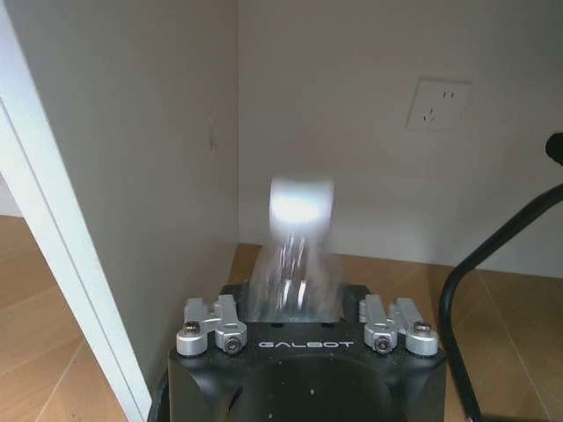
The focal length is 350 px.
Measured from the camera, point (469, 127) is 58 cm away.
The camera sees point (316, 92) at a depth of 57 cm.
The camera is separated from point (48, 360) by 58 cm.
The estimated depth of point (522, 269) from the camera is 79 cm.
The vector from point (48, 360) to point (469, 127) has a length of 82 cm.
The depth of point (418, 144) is 61 cm.
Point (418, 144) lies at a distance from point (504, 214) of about 25 cm.
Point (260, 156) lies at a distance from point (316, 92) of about 16 cm.
